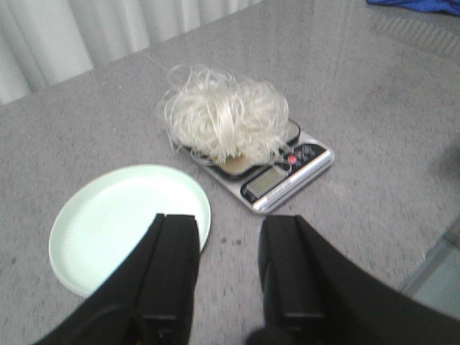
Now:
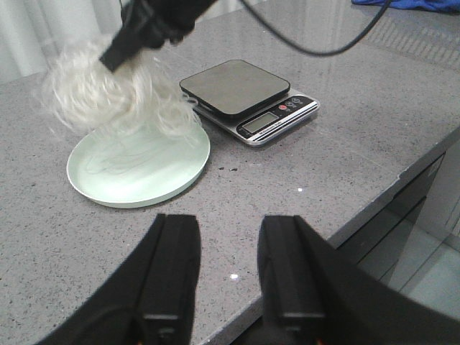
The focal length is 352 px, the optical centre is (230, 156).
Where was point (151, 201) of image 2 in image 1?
hidden
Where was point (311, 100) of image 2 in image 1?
[324, 149]
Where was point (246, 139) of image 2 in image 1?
[252, 206]
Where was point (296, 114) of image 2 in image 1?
[308, 170]
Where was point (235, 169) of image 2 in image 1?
[239, 243]
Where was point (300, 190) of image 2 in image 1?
hidden
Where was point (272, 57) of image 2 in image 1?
[278, 79]
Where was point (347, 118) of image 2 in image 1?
[364, 170]
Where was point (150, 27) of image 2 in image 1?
moved
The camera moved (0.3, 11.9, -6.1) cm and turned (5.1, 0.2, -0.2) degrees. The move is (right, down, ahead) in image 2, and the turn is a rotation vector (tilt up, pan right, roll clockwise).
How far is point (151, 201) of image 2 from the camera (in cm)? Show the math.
In image 1: hidden, so can't triangulate
Estimated depth ≈ 40.1 cm
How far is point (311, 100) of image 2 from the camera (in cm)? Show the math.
In image 1: (324, 149)
Lens distortion: small
With the camera's turn undone = (324, 149) rotated by (-5.1, -0.2, 0.2) degrees = (323, 181)
Shift in y = 181 − 100 = 81 px
Pixels from centre = 181 − 156 = 25 px
Depth = (focal length × move down − pixels from centre × move ahead) ÷ shift = (352 × 11.9 − 25 × (-6.1)) ÷ 81 = (4188.8 − (-152.5)) ÷ 81 = 4341.3 ÷ 81 = 53.6 cm
